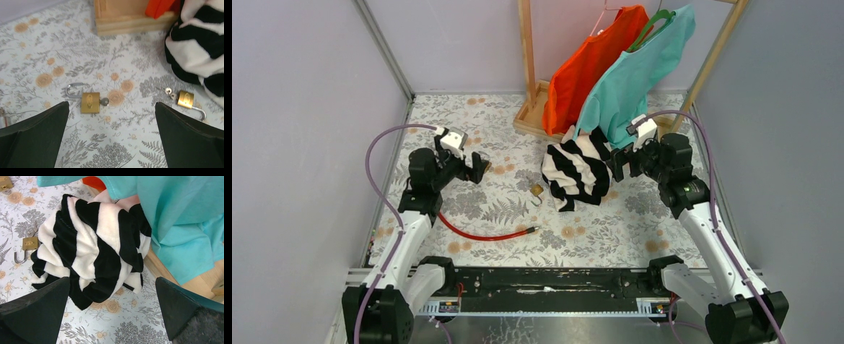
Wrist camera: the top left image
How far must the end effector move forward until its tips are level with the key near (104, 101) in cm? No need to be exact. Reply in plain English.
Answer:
The key near (104, 101): 11 cm.
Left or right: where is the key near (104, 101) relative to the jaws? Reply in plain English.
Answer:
Left, no doubt.
